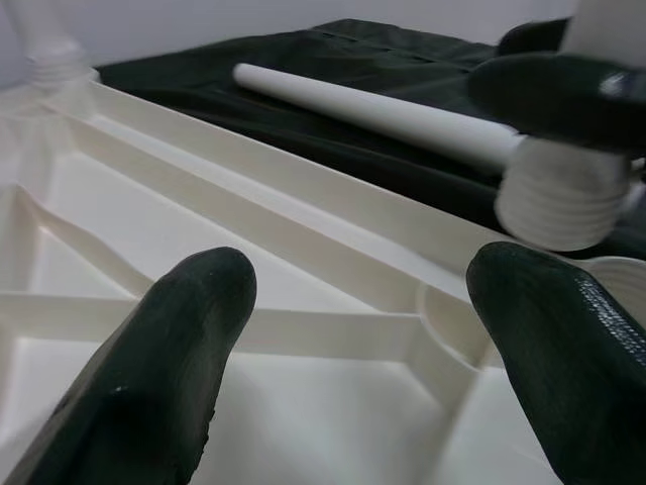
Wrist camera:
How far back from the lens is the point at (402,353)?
17.5 centimetres
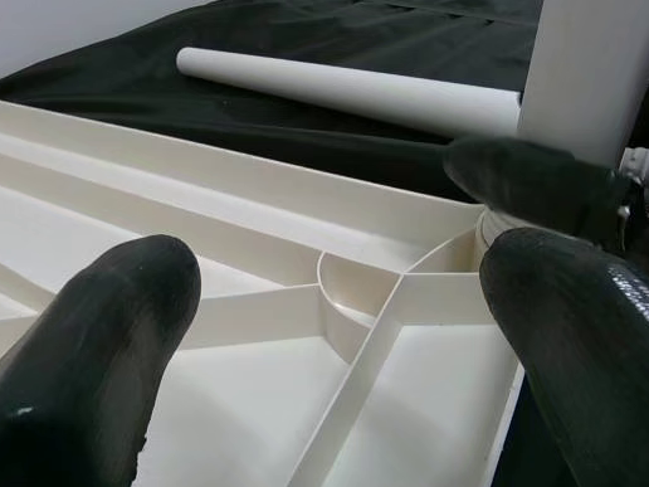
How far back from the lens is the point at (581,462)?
7.4 centimetres
